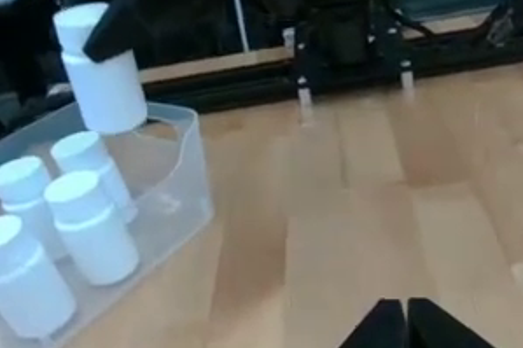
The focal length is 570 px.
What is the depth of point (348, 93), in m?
0.582
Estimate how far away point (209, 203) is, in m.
0.426
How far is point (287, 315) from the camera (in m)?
0.337
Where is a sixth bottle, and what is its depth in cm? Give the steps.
Location: (104, 67)
Edge pixels: (68, 79), (133, 57)
Apparent size = √((133 − 68)² + (79 − 57)²) = 69 px
Real size ≈ 4.2 cm
Distance from the camera = focal length × real size / apparent size = 570 × 4.2 / 69 = 34.7 cm
